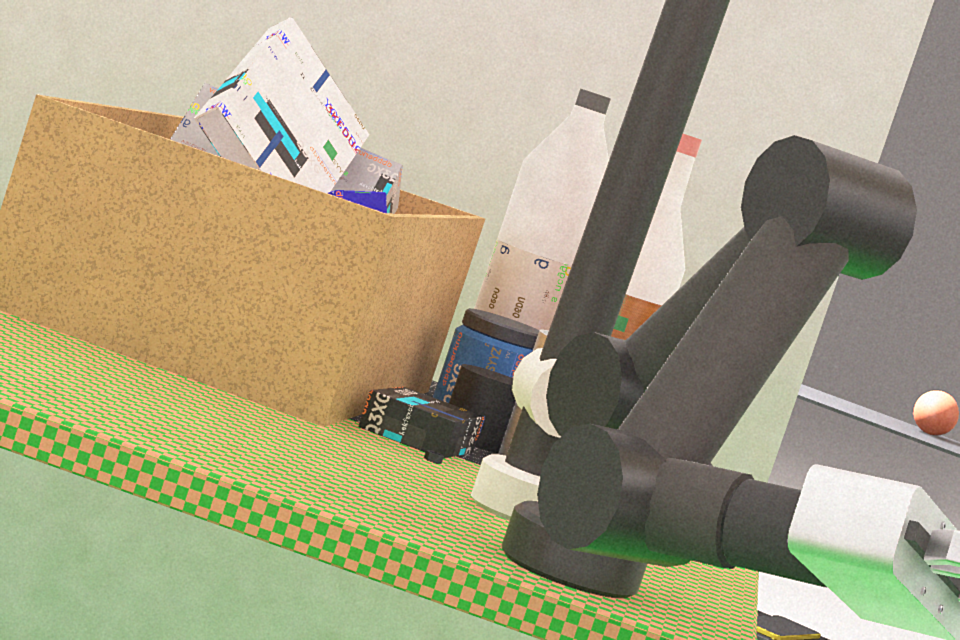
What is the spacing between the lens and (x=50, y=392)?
1617mm

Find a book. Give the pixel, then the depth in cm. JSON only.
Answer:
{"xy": [284, 113], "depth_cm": 201.7}

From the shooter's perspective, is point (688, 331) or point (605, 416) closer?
point (688, 331)

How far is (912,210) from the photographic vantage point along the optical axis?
4.789 feet

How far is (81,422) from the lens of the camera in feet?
5.085

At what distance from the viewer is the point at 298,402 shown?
184.8 cm

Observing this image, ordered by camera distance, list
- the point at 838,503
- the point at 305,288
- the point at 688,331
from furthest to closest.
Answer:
1. the point at 305,288
2. the point at 688,331
3. the point at 838,503

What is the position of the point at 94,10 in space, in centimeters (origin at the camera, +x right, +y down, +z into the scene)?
(-42.0, -33.7, 261.8)

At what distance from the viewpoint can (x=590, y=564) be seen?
5.037 ft

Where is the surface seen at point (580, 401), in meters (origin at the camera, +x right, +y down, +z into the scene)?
(0.065, 0.052, 1.547)

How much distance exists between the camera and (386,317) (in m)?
1.935

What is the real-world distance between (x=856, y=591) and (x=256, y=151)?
31.92 inches

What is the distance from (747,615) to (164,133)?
2.652 ft

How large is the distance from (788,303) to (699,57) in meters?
0.329

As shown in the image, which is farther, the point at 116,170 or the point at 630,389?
the point at 116,170

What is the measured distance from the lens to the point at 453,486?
1.773m

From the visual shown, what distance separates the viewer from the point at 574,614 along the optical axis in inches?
59.00

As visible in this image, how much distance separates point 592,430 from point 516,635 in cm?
126.2
